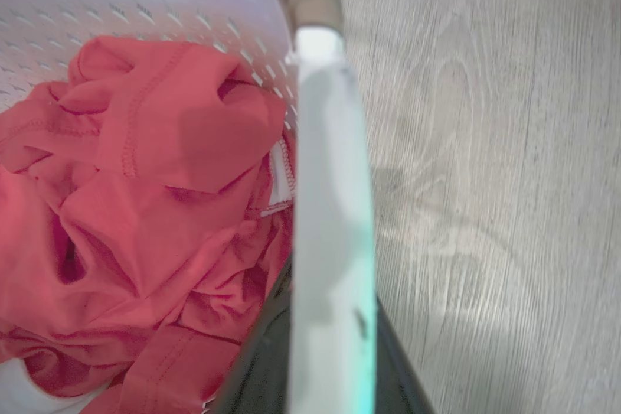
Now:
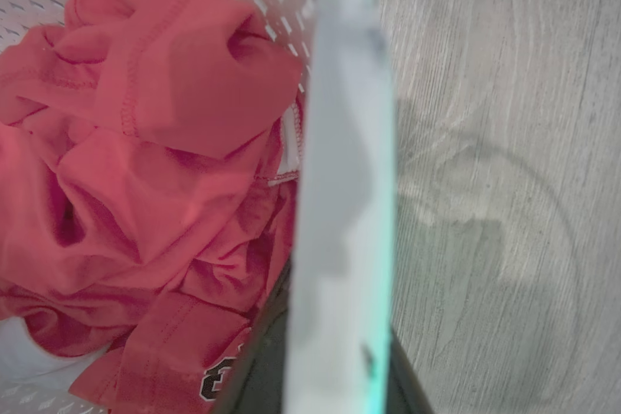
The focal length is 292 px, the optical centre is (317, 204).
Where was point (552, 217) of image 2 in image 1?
[512, 236]
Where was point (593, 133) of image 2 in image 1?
[537, 169]
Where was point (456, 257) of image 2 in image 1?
[437, 270]
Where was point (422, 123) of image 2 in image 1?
[403, 163]
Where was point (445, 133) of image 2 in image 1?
[421, 171]
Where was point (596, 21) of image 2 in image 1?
[531, 87]
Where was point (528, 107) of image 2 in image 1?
[484, 151]
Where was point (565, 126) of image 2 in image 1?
[514, 164]
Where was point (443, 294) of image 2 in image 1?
[427, 302]
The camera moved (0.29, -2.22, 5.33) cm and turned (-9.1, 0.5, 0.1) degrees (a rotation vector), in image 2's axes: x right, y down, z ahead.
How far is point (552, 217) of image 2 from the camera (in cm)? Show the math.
Match in image 1: (512, 236)
Lens distortion: small
Corrected for the turn = (512, 236) rotated by (9.1, -0.5, -0.1) degrees = (507, 189)
Shift in x = 507 - 552 = -45 px
Pixels from centre = 507 - 317 = 190 px
Depth = (focal length * move right - pixels from centre * move ahead) / shift = (292 * 0.29 - 190 * 5.33) / (-45) = (84.68 - 1012.7) / (-45) = -928.02 / (-45) = 20.6 cm
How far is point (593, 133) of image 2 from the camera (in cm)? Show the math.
Match in image 1: (537, 169)
Lens distortion: too large to triangulate
Estimated depth ~ 19.1 cm
